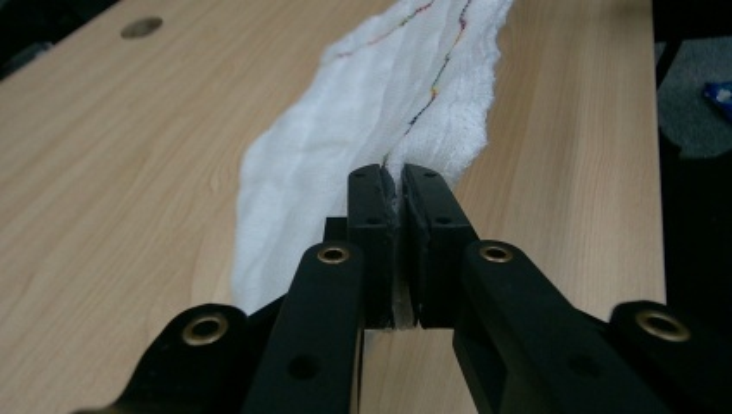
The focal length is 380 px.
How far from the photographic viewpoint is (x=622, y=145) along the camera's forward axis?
24.9 centimetres

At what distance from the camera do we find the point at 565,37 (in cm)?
32.9

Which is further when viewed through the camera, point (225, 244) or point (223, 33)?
point (223, 33)

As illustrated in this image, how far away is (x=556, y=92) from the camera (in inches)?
11.32

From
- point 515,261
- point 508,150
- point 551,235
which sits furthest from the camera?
point 508,150

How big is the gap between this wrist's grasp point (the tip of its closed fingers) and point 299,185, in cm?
14.2

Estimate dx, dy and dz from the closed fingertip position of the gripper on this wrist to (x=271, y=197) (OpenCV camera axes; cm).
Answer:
(-6.7, -0.2, 14.0)

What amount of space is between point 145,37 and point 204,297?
0.352 meters

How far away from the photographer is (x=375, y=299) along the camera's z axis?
0.086 metres

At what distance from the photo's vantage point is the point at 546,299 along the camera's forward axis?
0.064 metres

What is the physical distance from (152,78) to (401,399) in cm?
36.6

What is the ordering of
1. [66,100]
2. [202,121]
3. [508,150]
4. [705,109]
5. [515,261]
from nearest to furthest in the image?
[515,261], [508,150], [202,121], [66,100], [705,109]

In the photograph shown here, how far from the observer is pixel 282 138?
273 mm

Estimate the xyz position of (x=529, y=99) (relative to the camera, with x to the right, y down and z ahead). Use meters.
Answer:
(0.125, -0.083, 0.286)

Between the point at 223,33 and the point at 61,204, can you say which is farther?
the point at 223,33

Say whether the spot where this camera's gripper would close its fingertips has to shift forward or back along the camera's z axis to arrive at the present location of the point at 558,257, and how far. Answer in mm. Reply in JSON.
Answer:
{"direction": "forward", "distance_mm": 99}

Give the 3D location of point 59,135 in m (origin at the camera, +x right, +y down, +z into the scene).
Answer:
(-0.270, -0.064, 0.327)

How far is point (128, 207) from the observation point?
266 millimetres

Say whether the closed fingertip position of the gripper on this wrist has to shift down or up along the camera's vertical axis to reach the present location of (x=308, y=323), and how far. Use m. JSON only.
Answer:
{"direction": "down", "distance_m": 0.023}

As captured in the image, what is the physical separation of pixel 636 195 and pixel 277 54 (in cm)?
32.1

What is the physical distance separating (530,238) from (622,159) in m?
0.091

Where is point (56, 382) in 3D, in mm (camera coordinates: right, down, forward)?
(-164, 93, 197)

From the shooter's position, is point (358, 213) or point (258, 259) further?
point (258, 259)

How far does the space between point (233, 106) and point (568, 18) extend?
0.317 m

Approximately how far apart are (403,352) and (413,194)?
4.39 inches

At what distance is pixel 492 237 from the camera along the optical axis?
219 mm

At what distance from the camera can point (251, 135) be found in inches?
11.68
